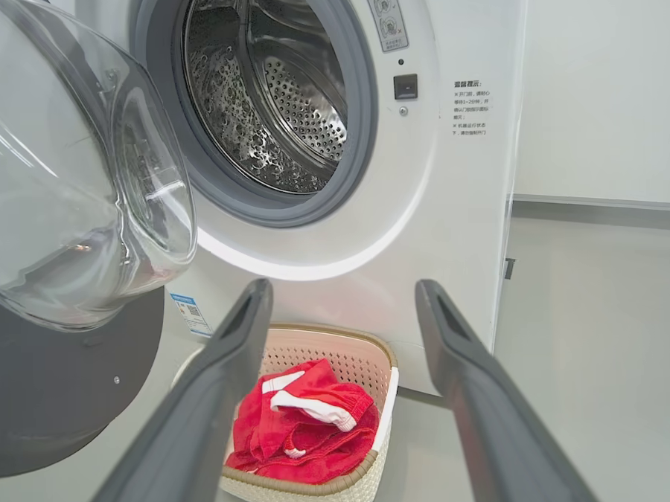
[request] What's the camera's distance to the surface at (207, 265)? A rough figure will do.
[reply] 0.57 m
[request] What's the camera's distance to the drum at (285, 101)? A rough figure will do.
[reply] 0.74 m
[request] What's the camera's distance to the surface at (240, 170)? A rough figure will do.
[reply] 0.55 m
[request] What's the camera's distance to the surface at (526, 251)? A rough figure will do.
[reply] 0.85 m
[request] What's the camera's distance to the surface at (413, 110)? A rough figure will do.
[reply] 0.33 m
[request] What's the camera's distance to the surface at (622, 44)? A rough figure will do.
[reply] 0.69 m
